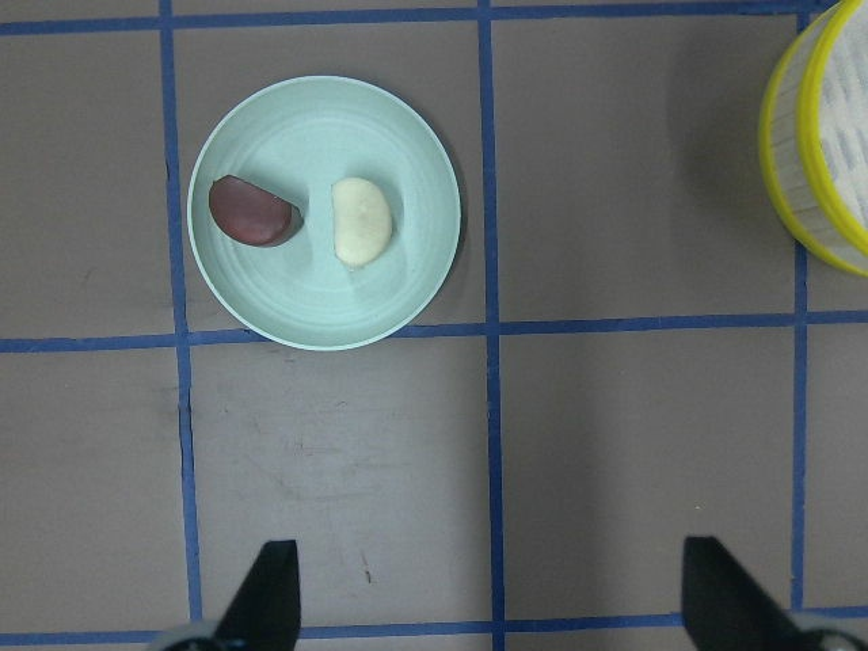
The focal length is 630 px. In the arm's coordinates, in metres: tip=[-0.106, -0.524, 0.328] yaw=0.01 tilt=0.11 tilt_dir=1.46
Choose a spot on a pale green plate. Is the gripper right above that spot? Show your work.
Pale green plate: pixel (308, 132)
Going straight down, the gripper lands at: (452, 398)
Offset right in the image ≈ -0.105 m
Offset up in the image ≈ 0.205 m
Image right, in the arm's axes = (cos(yaw), sin(yaw)) = (cos(0.01), sin(0.01)) = (1.000, 0.010)
Image up, in the arm's axes = (-sin(yaw), cos(yaw)) = (-0.010, 1.000)
Move = offset right * image right + offset up * image up = -0.105 * (1.000, 0.010) + 0.205 * (-0.010, 1.000) = (-0.107, 0.204) m
New position = tip + move = (-0.106, -0.524) + (-0.107, 0.204) = (-0.213, -0.320) m
Length of the move = sqrt((-0.107)^2 + 0.204^2) = 0.230 m
Lined up (within 0.02 m)? 0.230 >= 0.02, so no
